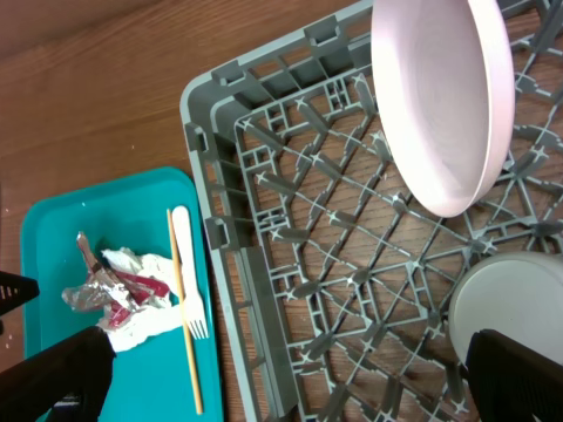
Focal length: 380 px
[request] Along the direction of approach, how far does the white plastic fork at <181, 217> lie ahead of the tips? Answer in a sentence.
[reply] For the fingertips to be even with the white plastic fork at <181, 217>, the arm must advance 13.4 inches.
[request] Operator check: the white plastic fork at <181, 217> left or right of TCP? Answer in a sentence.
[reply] In this image, the white plastic fork at <181, 217> sits on the gripper's left.
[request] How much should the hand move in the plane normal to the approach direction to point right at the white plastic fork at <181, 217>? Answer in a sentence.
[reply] In gripper coordinates, pointing the fingers straight at the white plastic fork at <181, 217> calls for a shift of 5.2 inches to the left and 5.0 inches down.
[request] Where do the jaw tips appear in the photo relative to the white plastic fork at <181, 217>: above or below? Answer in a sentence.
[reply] In the photo, the jaw tips are below the white plastic fork at <181, 217>.
